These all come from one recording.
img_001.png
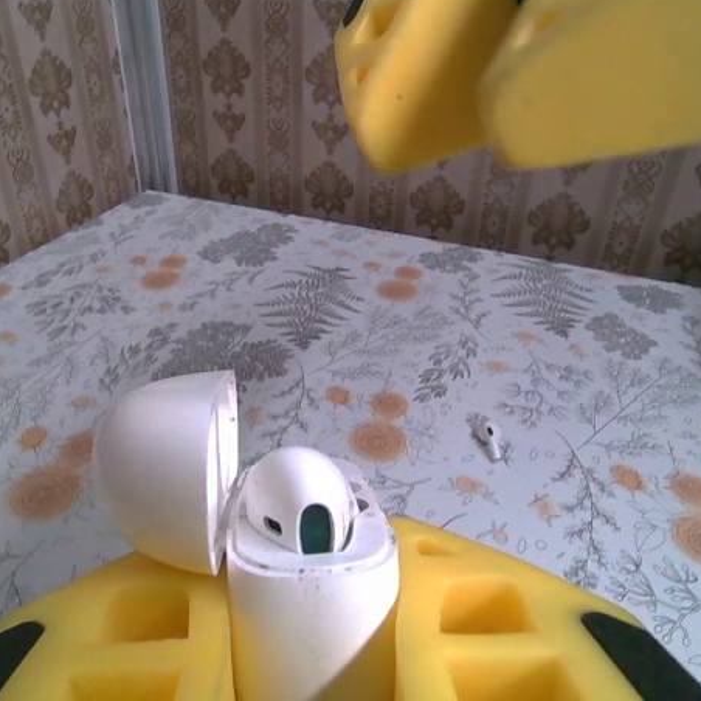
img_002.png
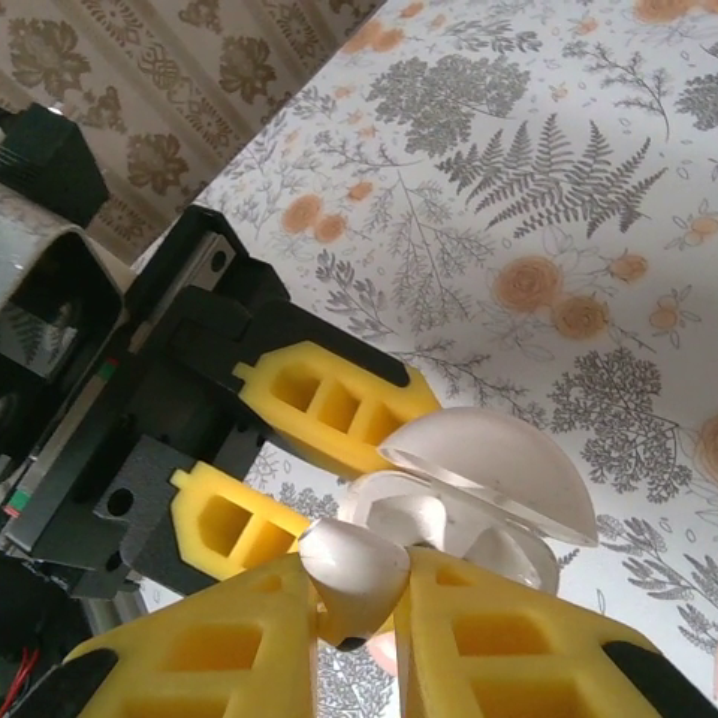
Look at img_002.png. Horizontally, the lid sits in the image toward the right.
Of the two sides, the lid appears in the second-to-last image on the left.
